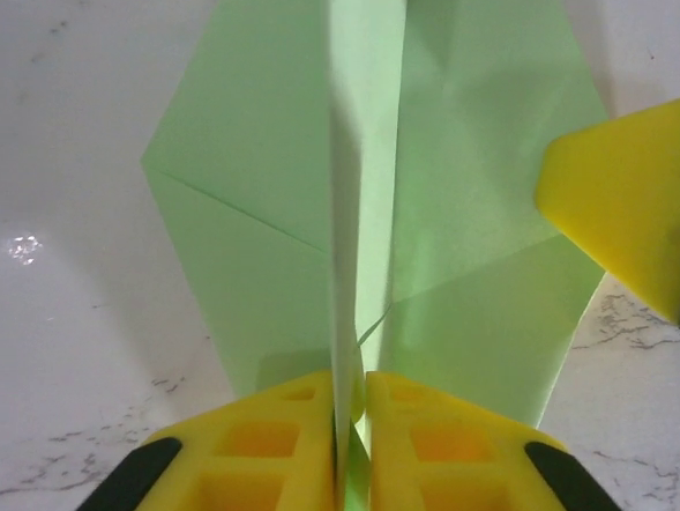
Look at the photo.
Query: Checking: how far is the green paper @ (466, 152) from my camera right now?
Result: 9.6 centimeters
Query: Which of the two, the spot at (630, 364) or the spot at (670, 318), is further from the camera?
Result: the spot at (630, 364)
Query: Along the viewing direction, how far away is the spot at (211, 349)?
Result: 9.4 centimeters
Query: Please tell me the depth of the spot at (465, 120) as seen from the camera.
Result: 9.6 centimeters
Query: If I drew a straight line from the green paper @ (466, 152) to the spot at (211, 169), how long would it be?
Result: 5.3 centimeters
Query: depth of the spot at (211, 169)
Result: 9.0 centimeters
